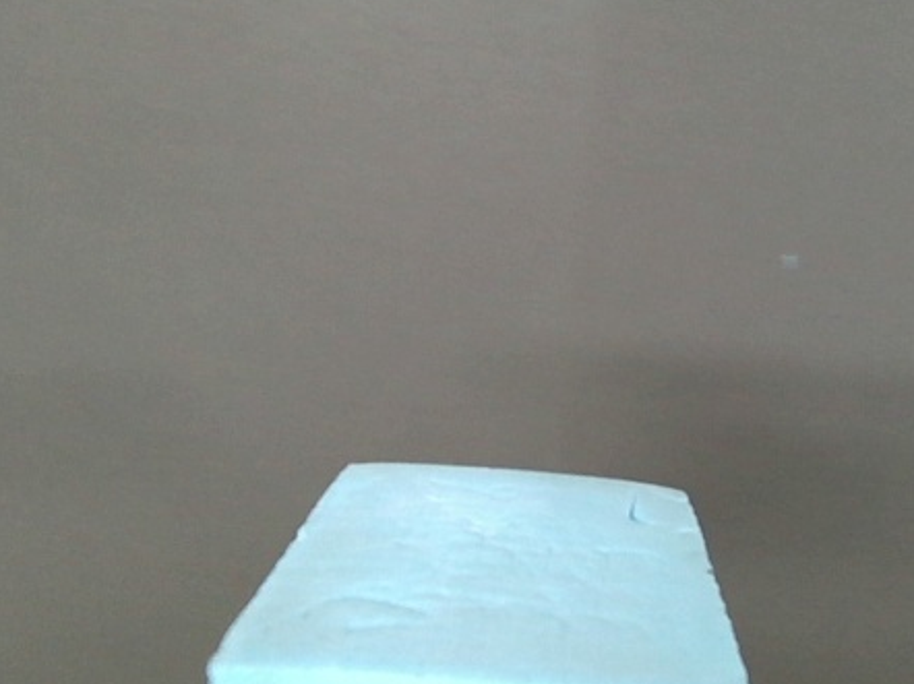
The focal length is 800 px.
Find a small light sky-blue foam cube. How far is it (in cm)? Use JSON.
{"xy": [468, 637], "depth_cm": 10.4}
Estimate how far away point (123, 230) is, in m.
0.482
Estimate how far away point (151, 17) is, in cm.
44.9
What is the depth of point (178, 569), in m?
0.545
